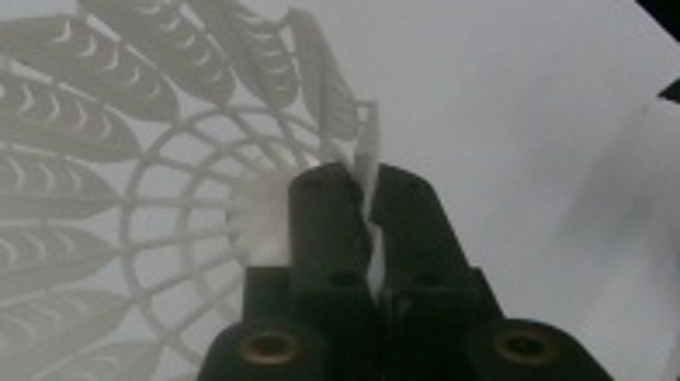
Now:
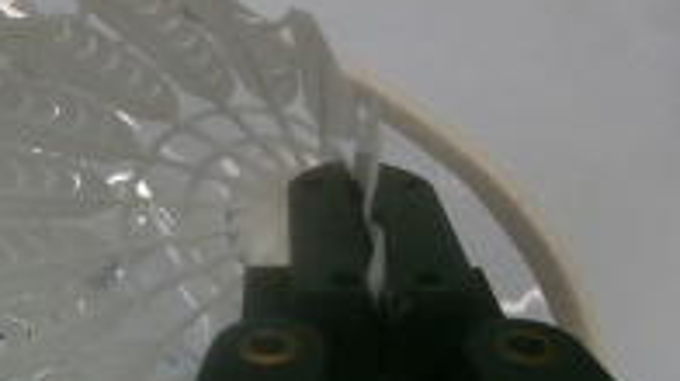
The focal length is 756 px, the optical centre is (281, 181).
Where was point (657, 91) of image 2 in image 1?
[464, 203]
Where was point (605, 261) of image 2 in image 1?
out of view
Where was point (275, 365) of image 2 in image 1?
on the gripper
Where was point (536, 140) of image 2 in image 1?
hidden
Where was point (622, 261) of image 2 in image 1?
out of view
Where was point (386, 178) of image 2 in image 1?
on the gripper
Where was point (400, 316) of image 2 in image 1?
on the gripper
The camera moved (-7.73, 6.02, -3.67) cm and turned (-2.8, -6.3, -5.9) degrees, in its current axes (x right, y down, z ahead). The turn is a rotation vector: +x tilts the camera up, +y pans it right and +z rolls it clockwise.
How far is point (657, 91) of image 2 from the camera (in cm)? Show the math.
Same point in image 1: (464, 203)
Lens distortion: small
Without the rotation = (464, 203) rotated by (2.8, 6.3, 5.9) degrees = (553, 190)
Parallax in x = 553 - 657 = -104 px
Pixels from centre = 553 - 281 = 272 px
Depth = (focal length * move right - pixels from centre * move ahead) / parallax = (756 * (-7.73) - 272 * (-3.67)) / (-104) = (-5843.88 - (-998.24)) / (-104) = -4845.64 / (-104) = 46.6 cm
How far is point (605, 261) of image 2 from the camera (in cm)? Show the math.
Same point in image 1: out of view, so can't triangulate
Depth: about 40.7 cm
